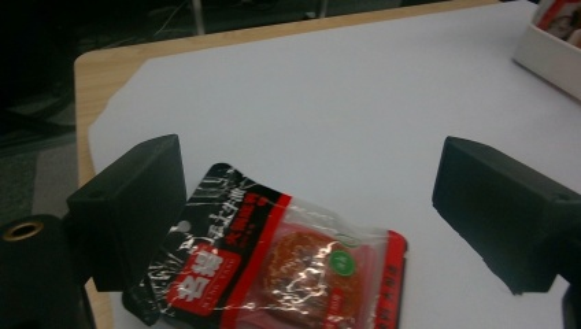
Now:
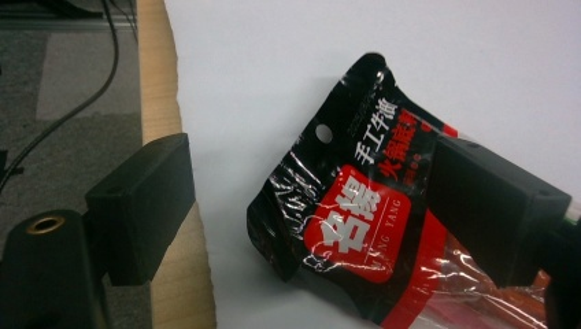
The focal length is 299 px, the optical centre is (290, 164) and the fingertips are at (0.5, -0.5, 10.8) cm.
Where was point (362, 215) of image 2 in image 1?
[207, 274]
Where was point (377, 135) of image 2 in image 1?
[227, 216]
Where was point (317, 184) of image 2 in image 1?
[178, 260]
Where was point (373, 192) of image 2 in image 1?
[218, 257]
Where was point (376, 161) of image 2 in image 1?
[224, 234]
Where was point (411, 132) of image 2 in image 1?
[251, 208]
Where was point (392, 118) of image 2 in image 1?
[241, 201]
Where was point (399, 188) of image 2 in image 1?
[236, 250]
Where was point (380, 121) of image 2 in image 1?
[230, 205]
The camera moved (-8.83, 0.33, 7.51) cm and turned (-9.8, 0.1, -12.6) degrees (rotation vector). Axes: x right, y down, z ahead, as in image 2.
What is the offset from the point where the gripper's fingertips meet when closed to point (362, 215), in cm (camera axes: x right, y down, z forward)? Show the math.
Same point in image 1: (207, 274)
Lens distortion: small
Corrected for the turn = (207, 274) rotated by (9.8, -0.1, 12.6) degrees = (194, 200)
Parallax in x = 194 - 362 = -168 px
Pixels from centre = 194 - 290 = -96 px
Depth = (focal length * move right - pixels from centre * move ahead) / parallax = (299 * (-8.83) - (-96) * 7.51) / (-168) = (-2640.17 - (-720.96)) / (-168) = -1919.21 / (-168) = 11.4 cm
Right of the camera = (x - centre x) * depth / focal length = (362 - 290) * 11.4 / 299 = 2.7 cm
Down from the camera = (y - centre y) * depth / focal length = (215 - 164) * 11.4 / 299 = 1.9 cm
Offset = (right, down, depth) - fingertips = (2.7, 1.9, 11.4) - (0.5, -0.5, 10.8) = (2.2, 2.4, 0.6) cm
Between the fingers? no
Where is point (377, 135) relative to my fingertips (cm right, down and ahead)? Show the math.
Same point in image 1: (227, 216)
Lens distortion: small
Corrected for the turn = (227, 216) rotated by (9.8, -0.1, 12.6) degrees = (223, 150)
Parallax in x = 223 - 377 = -154 px
Pixels from centre = 223 - 290 = -67 px
Depth = (focal length * move right - pixels from centre * move ahead) / parallax = (299 * (-8.83) - (-67) * 7.51) / (-154) = (-2640.17 - (-503.17)) / (-154) = -2137 / (-154) = 13.9 cm
Right of the camera = (x - centre x) * depth / focal length = (377 - 290) * 13.9 / 299 = 4.0 cm
Down from the camera = (y - centre y) * depth / focal length = (135 - 164) * 13.9 / 299 = -1.3 cm
Offset = (right, down, depth) - fingertips = (4.0, -1.3, 13.9) - (0.5, -0.5, 10.8) = (3.5, -0.8, 3.1) cm
Between the fingers? no
